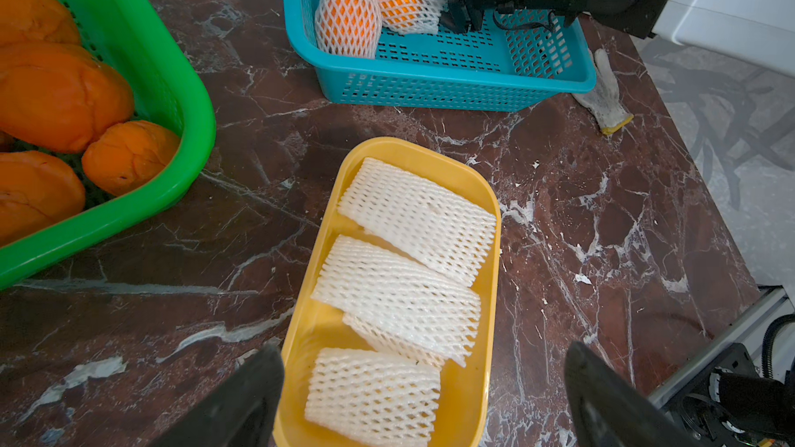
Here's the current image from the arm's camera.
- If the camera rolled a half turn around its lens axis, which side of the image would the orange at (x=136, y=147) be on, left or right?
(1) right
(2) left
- (1) right
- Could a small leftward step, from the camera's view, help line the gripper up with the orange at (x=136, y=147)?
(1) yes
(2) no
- (1) yes
